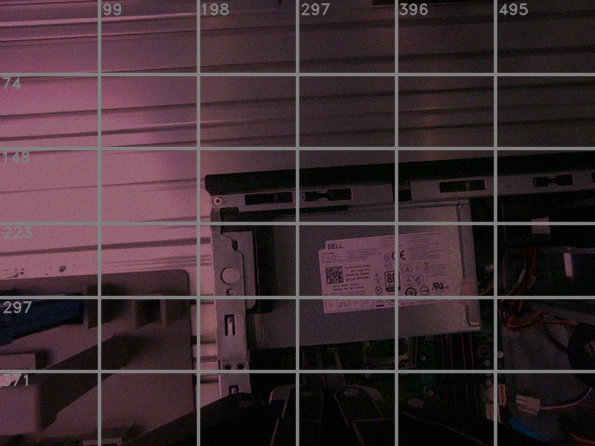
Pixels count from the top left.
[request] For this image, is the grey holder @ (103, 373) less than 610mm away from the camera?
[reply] Yes
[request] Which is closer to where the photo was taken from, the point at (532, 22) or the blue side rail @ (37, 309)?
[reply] The blue side rail @ (37, 309)
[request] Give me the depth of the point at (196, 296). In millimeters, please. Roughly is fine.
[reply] 370mm
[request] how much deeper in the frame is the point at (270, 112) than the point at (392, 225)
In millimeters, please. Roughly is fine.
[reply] 165mm
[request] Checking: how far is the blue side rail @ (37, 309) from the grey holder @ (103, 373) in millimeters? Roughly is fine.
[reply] 81mm
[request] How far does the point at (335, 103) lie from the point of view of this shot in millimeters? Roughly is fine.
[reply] 384mm
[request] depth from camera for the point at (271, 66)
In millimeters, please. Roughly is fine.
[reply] 385mm
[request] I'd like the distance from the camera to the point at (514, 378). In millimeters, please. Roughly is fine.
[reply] 366mm
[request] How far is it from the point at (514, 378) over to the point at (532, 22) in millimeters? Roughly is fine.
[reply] 377mm
